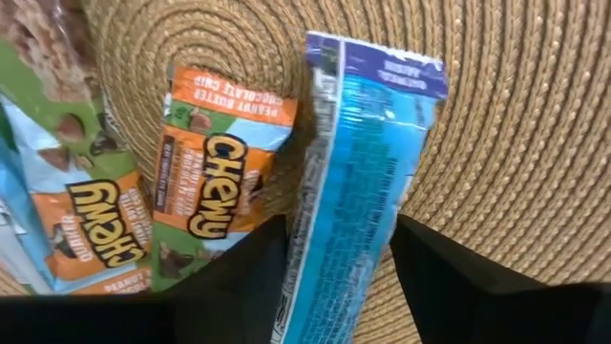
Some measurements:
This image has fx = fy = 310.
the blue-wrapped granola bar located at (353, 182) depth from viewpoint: 8.0 centimeters.
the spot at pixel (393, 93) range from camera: 7.7 centimeters.
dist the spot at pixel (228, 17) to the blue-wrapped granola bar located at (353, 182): 6.3 centimeters.
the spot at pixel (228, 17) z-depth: 9.4 centimeters.
